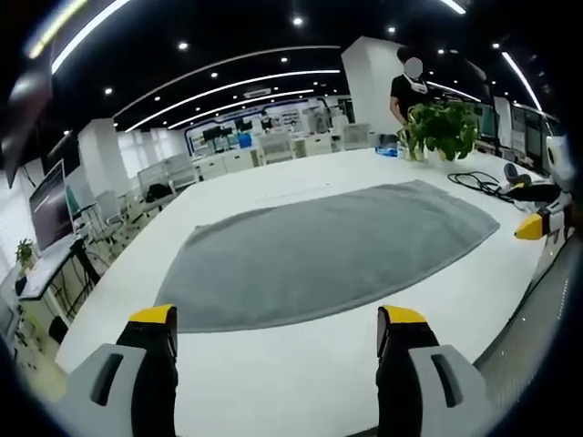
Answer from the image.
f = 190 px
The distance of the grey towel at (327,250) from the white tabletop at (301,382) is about 21.6 centimeters.
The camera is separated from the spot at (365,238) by 32.4 centimeters.
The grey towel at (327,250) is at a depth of 31.8 centimeters.
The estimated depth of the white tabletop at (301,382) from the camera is 13.8 centimeters.
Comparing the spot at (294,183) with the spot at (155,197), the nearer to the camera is the spot at (294,183).
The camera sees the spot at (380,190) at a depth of 50.2 centimeters.
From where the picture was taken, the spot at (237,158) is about 268.2 centimeters away.
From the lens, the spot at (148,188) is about 216.0 centimeters away.
